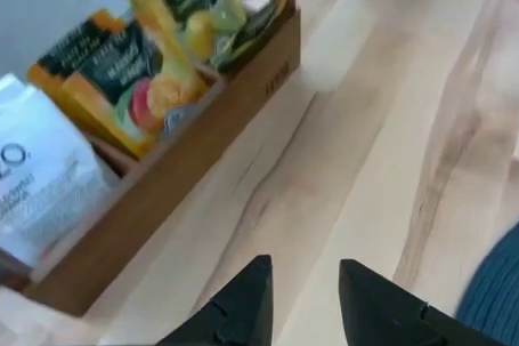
I need to move sideways to line up with the white Tazo packet at pixel [7, 187], and the move is 0.14m left.
The along-axis distance from the fingertips to the white Tazo packet at pixel [7, 187] works out to 0.07m.
